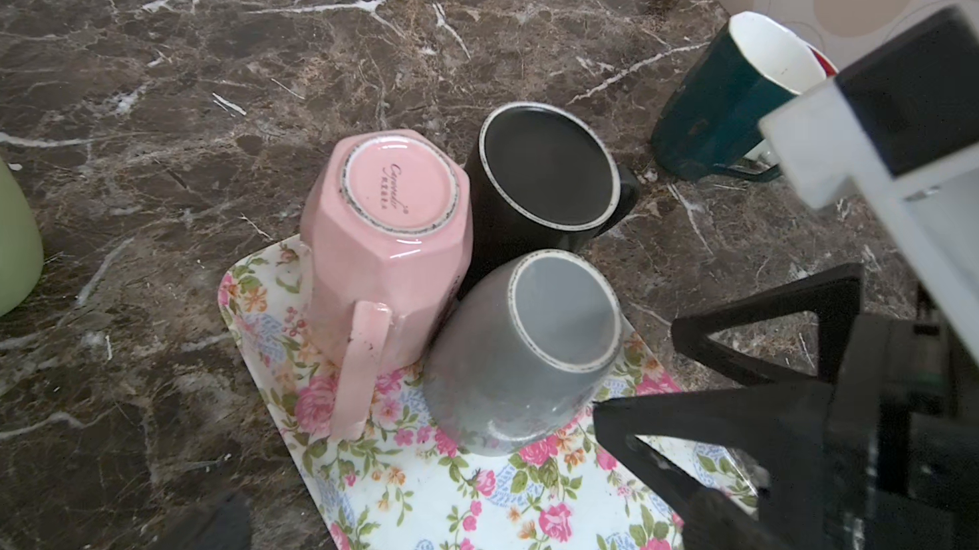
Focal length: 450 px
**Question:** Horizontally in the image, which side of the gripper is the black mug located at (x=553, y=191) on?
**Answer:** Right.

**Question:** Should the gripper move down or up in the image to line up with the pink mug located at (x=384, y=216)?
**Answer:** Up.

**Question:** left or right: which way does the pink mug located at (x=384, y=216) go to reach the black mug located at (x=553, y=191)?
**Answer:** Right.

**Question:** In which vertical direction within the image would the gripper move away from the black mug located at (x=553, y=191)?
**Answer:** Down.

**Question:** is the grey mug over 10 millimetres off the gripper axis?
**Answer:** Yep.

